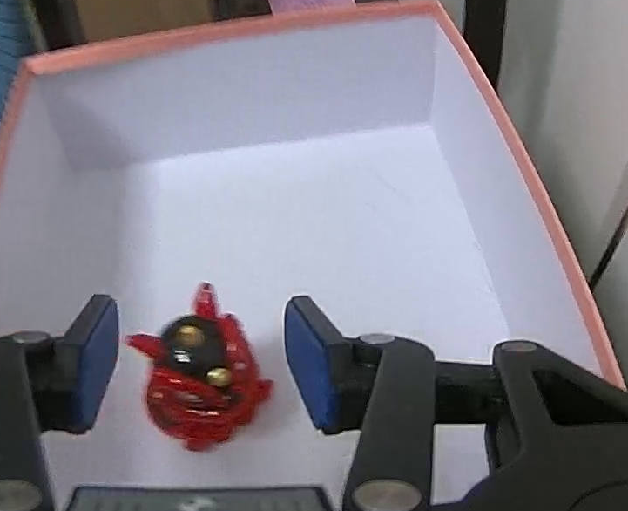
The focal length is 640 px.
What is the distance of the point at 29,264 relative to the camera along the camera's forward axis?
369mm

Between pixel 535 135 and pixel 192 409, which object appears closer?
pixel 192 409

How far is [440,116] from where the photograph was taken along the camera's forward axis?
47.4cm

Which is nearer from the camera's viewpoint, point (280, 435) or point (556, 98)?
point (280, 435)

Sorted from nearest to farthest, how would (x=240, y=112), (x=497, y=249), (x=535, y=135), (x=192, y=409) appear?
(x=192, y=409) → (x=497, y=249) → (x=240, y=112) → (x=535, y=135)

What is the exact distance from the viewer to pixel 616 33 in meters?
0.395

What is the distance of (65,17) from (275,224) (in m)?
0.208

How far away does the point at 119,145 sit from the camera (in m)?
0.473

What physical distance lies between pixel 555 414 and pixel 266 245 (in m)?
0.365

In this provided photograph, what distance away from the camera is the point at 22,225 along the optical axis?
0.367 m

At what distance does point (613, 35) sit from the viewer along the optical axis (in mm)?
398

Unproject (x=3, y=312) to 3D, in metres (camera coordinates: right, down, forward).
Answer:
(-0.169, 0.035, 0.326)

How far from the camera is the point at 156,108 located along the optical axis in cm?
45.3

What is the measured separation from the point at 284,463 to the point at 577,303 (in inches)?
7.18

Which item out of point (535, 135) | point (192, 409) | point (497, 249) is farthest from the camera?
point (535, 135)

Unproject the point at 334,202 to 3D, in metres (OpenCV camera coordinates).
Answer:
(0.015, -0.038, 0.465)

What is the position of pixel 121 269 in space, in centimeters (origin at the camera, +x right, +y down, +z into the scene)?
(-13.3, 1.1, 43.5)

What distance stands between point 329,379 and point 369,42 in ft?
1.234

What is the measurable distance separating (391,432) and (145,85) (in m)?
0.406

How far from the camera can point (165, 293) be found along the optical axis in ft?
1.389

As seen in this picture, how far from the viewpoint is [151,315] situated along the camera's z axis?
41.5cm

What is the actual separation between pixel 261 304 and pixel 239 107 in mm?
150

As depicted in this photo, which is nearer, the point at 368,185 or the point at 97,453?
the point at 97,453
